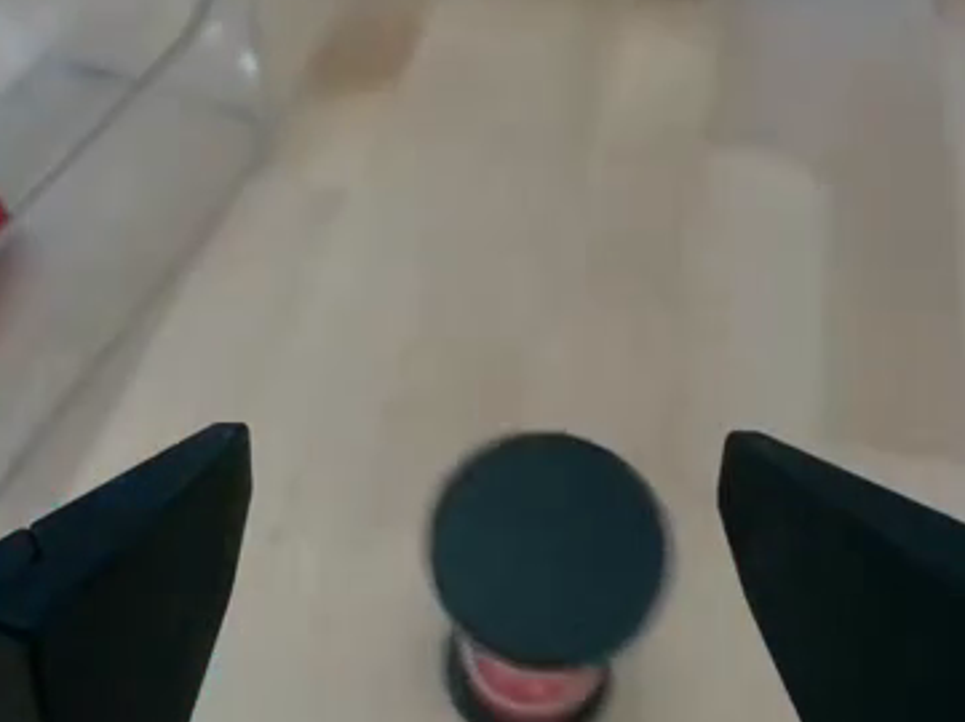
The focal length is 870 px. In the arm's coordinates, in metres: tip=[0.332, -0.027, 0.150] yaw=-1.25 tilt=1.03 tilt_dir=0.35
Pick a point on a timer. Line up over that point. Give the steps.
Timer: at (549, 573)
Spot straight below the gripper: (473, 625)
Gap right in the picture ≈ 0.014 m
Gap up in the picture ≈ 0.009 m
Picture right, in the arm's axes = (cos(yaw), sin(yaw)) = (cos(-1.25), sin(-1.25)) = (0.315, -0.949)
Picture up, in the arm's axes = (-sin(yaw), cos(yaw)) = (0.949, 0.315)
Move = gap right * picture right + gap up * picture up = 0.014 * (0.315, -0.949) + 0.009 * (0.949, 0.315) = (0.013, -0.010) m
Target = tip + move = (0.332, -0.027) + (0.013, -0.010) = (0.345, -0.037) m
Distance to move = sqrt(0.013^2 + (-0.010)^2) = 0.016 m
Lined up before the move (within 0.02 m)? 0.016 < 0.02, so yes
